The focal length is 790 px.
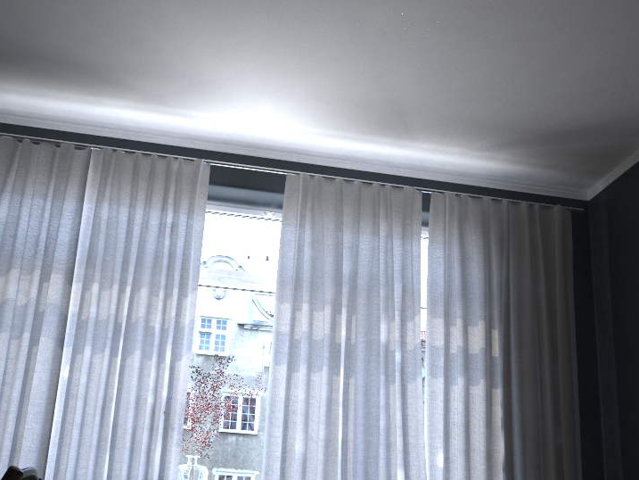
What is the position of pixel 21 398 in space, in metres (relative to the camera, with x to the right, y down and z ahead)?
(-1.50, 0.80, 3.99)

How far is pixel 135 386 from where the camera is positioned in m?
4.13

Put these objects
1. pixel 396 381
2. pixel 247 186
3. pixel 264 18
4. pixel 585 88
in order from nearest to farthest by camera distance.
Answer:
1. pixel 264 18
2. pixel 585 88
3. pixel 396 381
4. pixel 247 186

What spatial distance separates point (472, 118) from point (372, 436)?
185 centimetres

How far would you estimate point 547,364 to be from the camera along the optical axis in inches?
179

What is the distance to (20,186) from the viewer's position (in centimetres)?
439

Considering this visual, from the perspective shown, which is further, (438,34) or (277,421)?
(277,421)

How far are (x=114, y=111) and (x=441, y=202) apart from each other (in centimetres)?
200

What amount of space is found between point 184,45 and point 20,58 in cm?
89

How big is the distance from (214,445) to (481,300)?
1.78 metres

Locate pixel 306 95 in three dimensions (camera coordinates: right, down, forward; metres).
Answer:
(-0.07, -0.78, 4.33)

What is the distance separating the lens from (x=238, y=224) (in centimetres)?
497

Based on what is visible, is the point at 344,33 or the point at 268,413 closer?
the point at 344,33

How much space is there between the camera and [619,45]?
3.77 m

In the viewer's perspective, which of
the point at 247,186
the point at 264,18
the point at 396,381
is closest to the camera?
the point at 264,18

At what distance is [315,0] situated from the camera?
3598mm

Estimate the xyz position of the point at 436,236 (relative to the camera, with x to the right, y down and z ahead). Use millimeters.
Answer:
(705, -18, 4760)

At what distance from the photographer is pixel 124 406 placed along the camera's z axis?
4049 mm

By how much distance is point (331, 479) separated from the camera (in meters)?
4.09

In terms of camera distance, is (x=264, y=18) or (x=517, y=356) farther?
(x=517, y=356)

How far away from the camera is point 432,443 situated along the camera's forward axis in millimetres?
4291

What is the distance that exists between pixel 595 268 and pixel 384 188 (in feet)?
4.89

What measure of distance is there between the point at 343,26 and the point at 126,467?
7.94 ft
